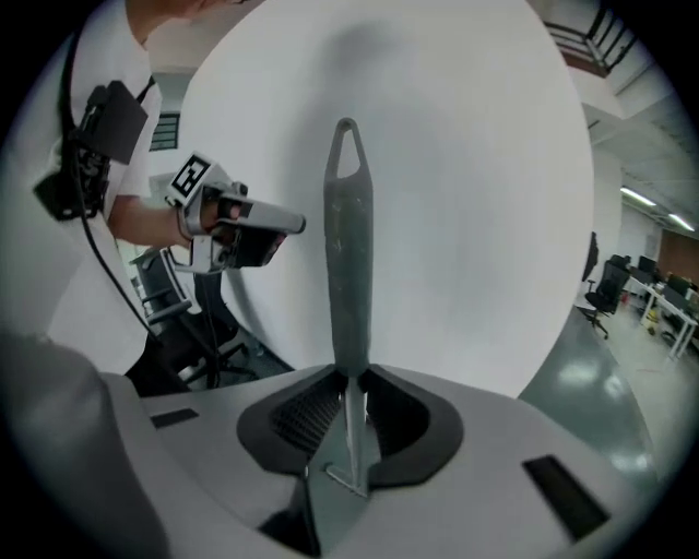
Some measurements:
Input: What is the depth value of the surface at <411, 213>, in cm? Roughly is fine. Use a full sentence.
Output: The estimated depth of the surface at <411, 213> from the camera is 30 centimetres.
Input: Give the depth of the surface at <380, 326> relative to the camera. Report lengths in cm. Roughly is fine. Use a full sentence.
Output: The z-distance from the camera to the surface at <380, 326> is 44 centimetres.
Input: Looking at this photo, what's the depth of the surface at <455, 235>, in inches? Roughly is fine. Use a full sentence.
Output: Looking through the camera, the surface at <455, 235> is about 11 inches away.
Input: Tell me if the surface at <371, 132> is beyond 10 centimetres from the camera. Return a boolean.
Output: true
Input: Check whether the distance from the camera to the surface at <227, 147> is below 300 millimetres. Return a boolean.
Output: false
